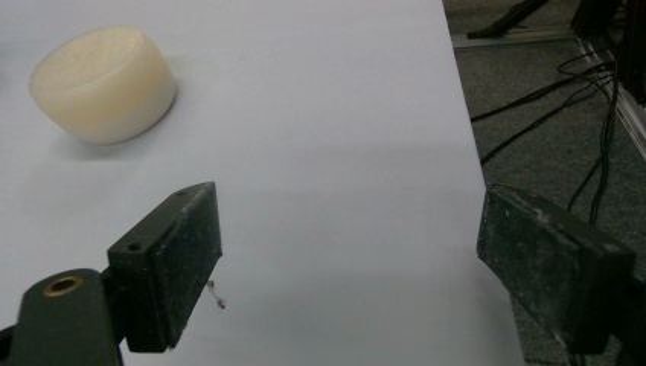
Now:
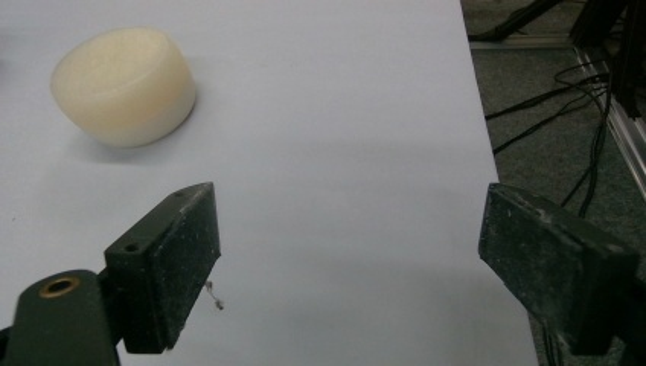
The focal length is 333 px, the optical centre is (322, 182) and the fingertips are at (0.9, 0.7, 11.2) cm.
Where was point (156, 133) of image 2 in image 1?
[135, 129]
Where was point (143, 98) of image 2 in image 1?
[118, 91]
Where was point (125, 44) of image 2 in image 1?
[101, 42]
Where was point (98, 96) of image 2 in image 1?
[72, 91]
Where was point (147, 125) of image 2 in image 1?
[123, 120]
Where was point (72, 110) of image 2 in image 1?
[48, 107]
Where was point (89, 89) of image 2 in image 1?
[63, 85]
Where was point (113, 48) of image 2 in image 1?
[90, 45]
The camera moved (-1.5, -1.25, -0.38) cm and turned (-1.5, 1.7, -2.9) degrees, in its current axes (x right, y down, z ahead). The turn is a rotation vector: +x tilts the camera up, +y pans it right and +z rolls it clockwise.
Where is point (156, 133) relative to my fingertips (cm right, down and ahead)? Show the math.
Same point in image 1: (135, 129)
Lens distortion: small
With the camera's turn undone = (135, 129) rotated by (1.5, -1.7, 2.9) degrees = (124, 109)
Disparity in x = 124 - 156 = -32 px
Pixels from centre = 124 - 322 = -198 px
Depth = (focal length * move right - pixels from centre * move ahead) / disparity = (333 * (-1.5) - (-198) * (-0.38)) / (-32) = (-499.5 - 75.24) / (-32) = -574.74 / (-32) = 18.0 cm
Right of the camera = (x - centre x) * depth / focal length = (156 - 322) * 18.0 / 333 = -9.0 cm
Down from the camera = (y - centre y) * depth / focal length = (133 - 182) * 18.0 / 333 = -2.6 cm
From the fingertips = (right, down, depth) - fingertips = (-9.0, -2.6, 18.0) - (0.9, 0.7, 11.2) = (-9.9, -3.3, 6.8) cm
Would the fingertips close on that exact spot? no
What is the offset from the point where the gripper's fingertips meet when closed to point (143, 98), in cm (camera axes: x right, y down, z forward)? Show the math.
Same point in image 1: (118, 91)
Lens distortion: small
With the camera's turn undone = (118, 91) rotated by (1.5, -1.7, 2.9) degrees = (108, 69)
Disparity in x = 108 - 143 = -35 px
Pixels from centre = 108 - 322 = -214 px
Depth = (focal length * move right - pixels from centre * move ahead) / disparity = (333 * (-1.5) - (-214) * (-0.38)) / (-35) = (-499.5 - 81.32) / (-35) = -580.82 / (-35) = 16.6 cm
Right of the camera = (x - centre x) * depth / focal length = (143 - 322) * 16.6 / 333 = -8.9 cm
Down from the camera = (y - centre y) * depth / focal length = (98 - 182) * 16.6 / 333 = -4.2 cm
From the fingertips = (right, down, depth) - fingertips = (-8.9, -4.2, 16.6) - (0.9, 0.7, 11.2) = (-9.8, -4.9, 5.4) cm
Would the fingertips close on that exact spot? no
